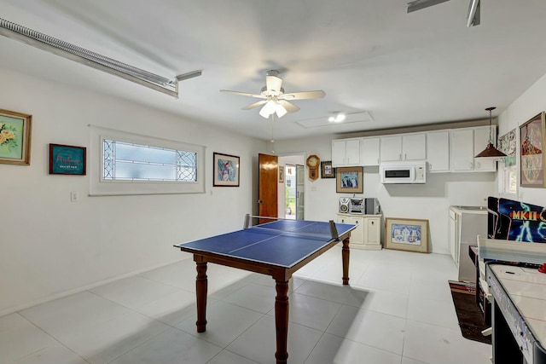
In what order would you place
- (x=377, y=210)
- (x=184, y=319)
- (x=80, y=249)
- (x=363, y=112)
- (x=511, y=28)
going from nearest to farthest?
(x=511, y=28)
(x=184, y=319)
(x=80, y=249)
(x=363, y=112)
(x=377, y=210)

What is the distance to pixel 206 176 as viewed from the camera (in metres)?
4.84

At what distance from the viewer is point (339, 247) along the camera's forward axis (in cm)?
530

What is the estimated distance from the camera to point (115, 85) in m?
2.94

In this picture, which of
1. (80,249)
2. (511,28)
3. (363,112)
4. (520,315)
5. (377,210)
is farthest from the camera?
(377,210)

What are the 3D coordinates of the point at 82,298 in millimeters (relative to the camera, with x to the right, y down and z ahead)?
(-2167, 1328, 2824)

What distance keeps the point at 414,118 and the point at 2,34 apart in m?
5.06

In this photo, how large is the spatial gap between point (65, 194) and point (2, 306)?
1197 millimetres

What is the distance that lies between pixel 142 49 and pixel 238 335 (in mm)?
2619

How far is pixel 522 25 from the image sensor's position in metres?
1.79

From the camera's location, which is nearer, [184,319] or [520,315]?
[520,315]

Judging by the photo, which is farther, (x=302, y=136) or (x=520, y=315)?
(x=302, y=136)

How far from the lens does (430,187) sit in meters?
4.86

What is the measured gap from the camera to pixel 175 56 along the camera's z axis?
7.41 feet

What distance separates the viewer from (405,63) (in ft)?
7.77

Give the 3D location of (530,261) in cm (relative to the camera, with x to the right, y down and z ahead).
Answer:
(192, 59, 186)

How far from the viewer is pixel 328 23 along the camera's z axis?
1792mm

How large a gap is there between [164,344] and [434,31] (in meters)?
3.25

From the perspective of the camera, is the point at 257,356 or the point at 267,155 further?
the point at 267,155

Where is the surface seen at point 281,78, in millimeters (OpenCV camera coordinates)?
(97, -1130, 2697)

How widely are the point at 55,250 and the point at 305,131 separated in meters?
4.54

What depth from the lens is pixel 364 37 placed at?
195 centimetres

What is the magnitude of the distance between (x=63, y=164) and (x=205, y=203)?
231 centimetres
